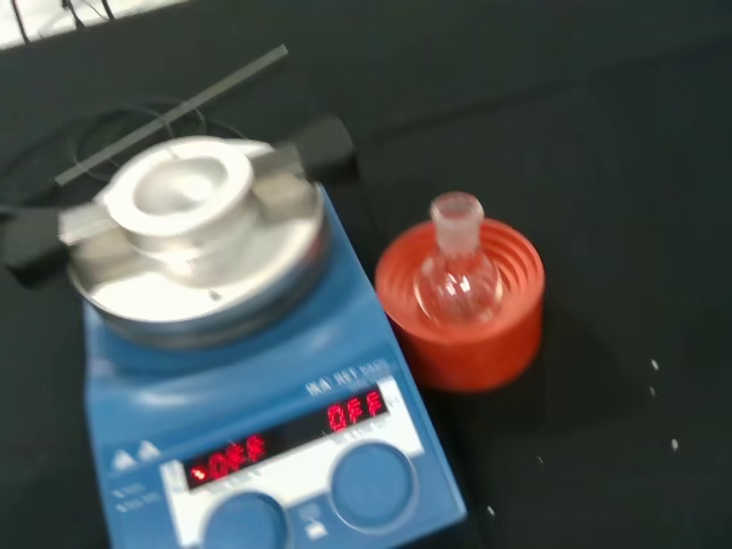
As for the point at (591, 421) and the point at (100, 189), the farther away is the point at (100, 189).
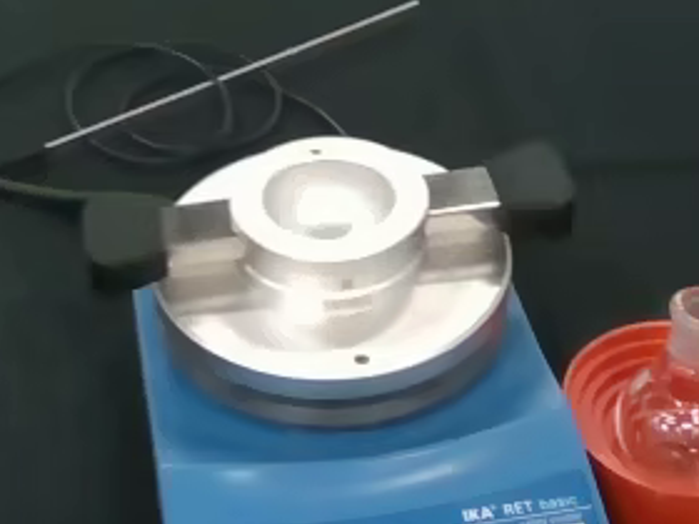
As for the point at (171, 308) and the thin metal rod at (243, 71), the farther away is the thin metal rod at (243, 71).
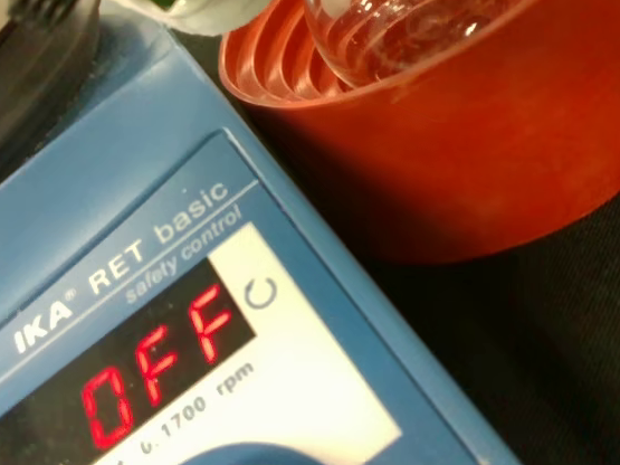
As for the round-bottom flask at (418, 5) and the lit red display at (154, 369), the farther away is the round-bottom flask.
